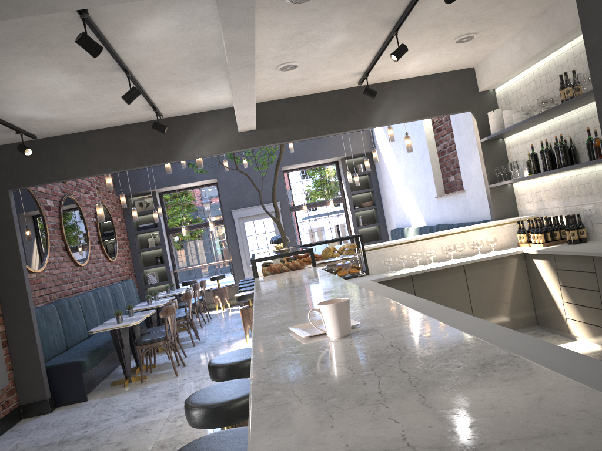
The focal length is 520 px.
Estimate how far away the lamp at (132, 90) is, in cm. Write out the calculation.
Endpoints: (127, 74), (140, 94)
Physical span ~ 19.3 cm
Span in pixels = sqrt((140 - 127)**2 + (94 - 74)**2) = 24 px
Depth = focal length * physical span / span in pixels = 520 * 19.3 / 24 = 418.2 cm
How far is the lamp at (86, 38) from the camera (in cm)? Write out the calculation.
Endpoints: (81, 18), (101, 51)
Physical span ~ 23.4 cm
Span in pixels = sqrt((101 - 81)**2 + (51 - 18)**2) = 39 px
Depth = focal length * physical span / span in pixels = 520 * 23.4 / 39 = 312.0 cm
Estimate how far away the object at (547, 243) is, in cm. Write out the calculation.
Endpoints: (530, 246), (567, 241)
Physical span ~ 37.5 cm
Span in pixels = sqrt((567 - 530)**2 + (246 - 241)**2) = 37 px
Depth = focal length * physical span / span in pixels = 520 * 37.5 / 37 = 527.0 cm
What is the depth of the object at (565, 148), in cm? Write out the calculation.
Endpoints: (561, 133), (565, 166)
Physical span ~ 31.2 cm
Span in pixels = sqrt((565 - 561)**2 + (166 - 133)**2) = 33 px
Depth = focal length * physical span / span in pixels = 520 * 31.2 / 33 = 491.6 cm
